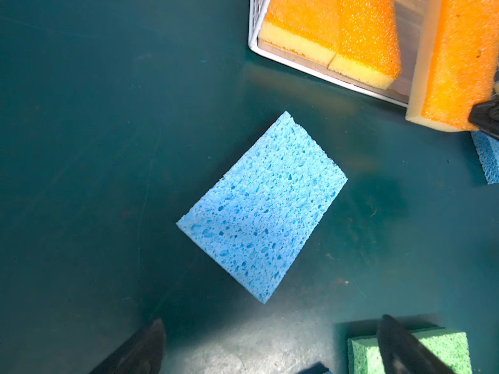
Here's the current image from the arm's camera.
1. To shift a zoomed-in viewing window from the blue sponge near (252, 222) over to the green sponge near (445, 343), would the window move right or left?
Right
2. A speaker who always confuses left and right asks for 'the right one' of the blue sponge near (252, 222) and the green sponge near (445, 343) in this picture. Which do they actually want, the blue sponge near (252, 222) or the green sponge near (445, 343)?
The blue sponge
